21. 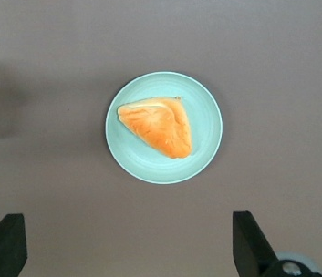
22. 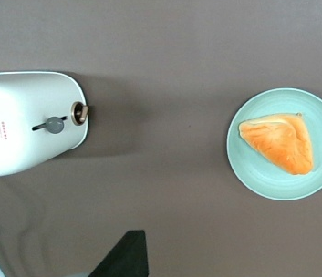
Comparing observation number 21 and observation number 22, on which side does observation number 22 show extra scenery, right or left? Left.
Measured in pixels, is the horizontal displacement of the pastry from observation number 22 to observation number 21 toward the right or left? Left.
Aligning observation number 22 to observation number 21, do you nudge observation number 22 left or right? Left.
